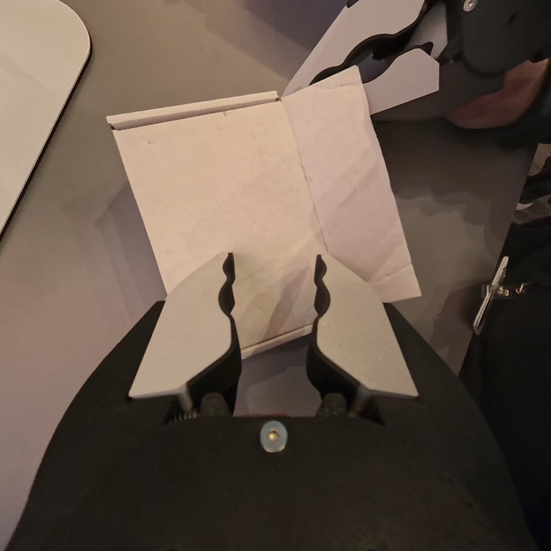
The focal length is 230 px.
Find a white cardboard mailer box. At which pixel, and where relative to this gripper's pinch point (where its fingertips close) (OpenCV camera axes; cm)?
[214, 184], offset (-3.7, -4.5, -0.1)

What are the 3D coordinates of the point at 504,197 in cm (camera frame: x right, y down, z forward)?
(24.8, -8.5, 25.0)

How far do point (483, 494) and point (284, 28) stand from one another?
12.19 inches

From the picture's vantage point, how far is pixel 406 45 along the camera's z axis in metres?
0.154

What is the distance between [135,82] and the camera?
183 mm

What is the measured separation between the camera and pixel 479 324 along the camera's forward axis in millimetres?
220

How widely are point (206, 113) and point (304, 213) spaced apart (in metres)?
0.086

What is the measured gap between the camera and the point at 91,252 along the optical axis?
0.575 feet

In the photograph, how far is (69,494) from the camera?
44mm

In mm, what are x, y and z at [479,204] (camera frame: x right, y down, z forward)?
(216, -75, 244)

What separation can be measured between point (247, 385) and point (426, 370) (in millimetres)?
161

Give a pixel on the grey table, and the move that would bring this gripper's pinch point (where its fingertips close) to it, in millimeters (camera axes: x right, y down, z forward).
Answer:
(74, 268), offset (-150, 5, 30)

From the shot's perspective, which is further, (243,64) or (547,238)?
(547,238)

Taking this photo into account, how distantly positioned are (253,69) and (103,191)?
0.163 meters

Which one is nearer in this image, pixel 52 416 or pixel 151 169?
pixel 151 169

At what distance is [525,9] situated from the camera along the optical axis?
0.384 ft

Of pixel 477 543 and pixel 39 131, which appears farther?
pixel 39 131

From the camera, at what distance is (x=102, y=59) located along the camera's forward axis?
0.178 m

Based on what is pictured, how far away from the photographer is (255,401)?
0.197 meters
